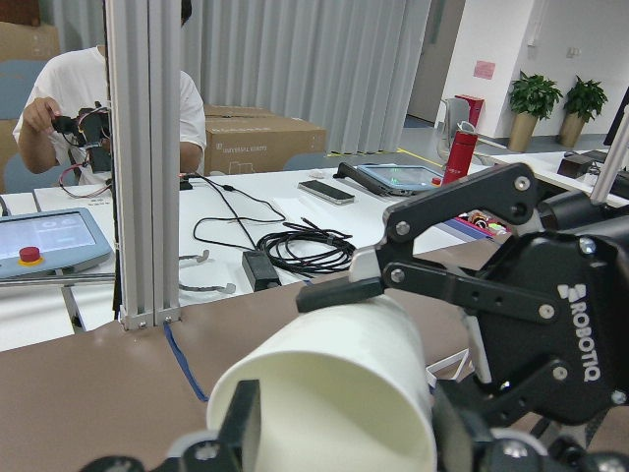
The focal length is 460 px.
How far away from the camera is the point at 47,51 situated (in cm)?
243.9

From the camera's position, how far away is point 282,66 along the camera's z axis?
3796 mm

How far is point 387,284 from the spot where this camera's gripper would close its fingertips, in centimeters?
5.4

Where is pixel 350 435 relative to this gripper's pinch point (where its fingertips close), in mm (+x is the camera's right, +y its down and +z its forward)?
(-1, 9, -7)

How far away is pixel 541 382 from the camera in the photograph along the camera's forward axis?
0.637 feet

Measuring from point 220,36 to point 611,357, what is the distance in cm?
369.8

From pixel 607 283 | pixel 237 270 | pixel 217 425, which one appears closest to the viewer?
pixel 217 425

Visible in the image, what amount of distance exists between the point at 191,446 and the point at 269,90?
12.968 feet

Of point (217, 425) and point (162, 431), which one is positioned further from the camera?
point (162, 431)

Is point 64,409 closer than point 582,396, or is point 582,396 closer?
point 582,396

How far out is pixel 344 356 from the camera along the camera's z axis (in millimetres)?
141

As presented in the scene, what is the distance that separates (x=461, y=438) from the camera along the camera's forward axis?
124 millimetres

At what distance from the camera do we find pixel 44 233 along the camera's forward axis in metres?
0.826

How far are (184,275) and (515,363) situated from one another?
714mm

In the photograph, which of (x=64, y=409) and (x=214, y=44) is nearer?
(x=64, y=409)

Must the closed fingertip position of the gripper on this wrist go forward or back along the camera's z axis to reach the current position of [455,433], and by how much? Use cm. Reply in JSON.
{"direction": "back", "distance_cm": 3.1}

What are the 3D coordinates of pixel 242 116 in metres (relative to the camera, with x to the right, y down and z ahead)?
(-0.546, -0.888, 3.334)

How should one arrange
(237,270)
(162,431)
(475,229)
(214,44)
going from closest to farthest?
(162,431) → (237,270) → (475,229) → (214,44)

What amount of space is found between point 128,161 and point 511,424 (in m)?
0.412

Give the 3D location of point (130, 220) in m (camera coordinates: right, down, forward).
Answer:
(-0.200, -0.018, 0.488)

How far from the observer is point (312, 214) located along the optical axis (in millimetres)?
1172

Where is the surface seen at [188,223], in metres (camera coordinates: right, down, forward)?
(-0.289, -0.032, 1.025)

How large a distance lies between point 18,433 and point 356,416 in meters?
0.404

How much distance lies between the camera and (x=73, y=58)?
1.399 m

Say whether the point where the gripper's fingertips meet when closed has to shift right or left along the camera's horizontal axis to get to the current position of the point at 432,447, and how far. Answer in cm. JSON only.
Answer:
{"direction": "right", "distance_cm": 2.2}

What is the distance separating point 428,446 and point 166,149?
16.61 inches

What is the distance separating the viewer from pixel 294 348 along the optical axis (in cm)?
14.6
